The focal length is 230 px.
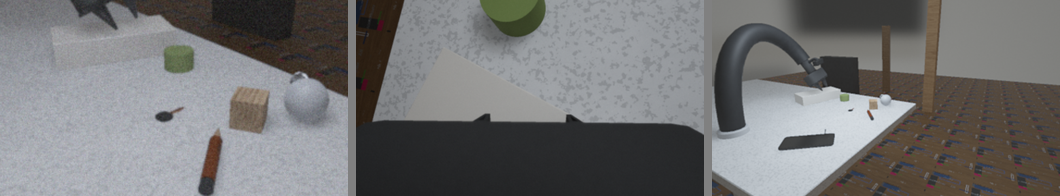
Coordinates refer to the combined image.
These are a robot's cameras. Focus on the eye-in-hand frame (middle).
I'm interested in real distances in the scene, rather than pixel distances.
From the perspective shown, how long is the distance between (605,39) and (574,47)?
2.5 cm

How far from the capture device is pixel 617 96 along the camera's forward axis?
7.10 inches

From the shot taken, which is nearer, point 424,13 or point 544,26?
point 544,26

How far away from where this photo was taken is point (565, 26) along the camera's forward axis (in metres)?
0.195

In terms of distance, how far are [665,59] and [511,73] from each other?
0.409ft

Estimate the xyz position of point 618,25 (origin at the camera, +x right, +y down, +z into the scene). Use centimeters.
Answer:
(7.3, -5.9, 18.6)

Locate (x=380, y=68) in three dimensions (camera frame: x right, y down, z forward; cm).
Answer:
(-63.7, -12.6, 96.4)

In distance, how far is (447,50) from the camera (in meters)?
0.163

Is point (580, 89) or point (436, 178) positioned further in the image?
point (580, 89)

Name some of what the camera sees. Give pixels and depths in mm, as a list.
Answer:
- cap [515,15]: 172 mm

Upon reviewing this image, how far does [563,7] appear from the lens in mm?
198

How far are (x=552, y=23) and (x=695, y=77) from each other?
119mm

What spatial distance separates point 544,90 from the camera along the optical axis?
0.193 meters

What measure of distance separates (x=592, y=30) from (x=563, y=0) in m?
0.038

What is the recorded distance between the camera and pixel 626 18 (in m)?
0.186

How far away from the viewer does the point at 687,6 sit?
0.177m

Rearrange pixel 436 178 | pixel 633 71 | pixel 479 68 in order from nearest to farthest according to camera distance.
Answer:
pixel 436 178
pixel 479 68
pixel 633 71

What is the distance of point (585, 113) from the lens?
0.604 ft
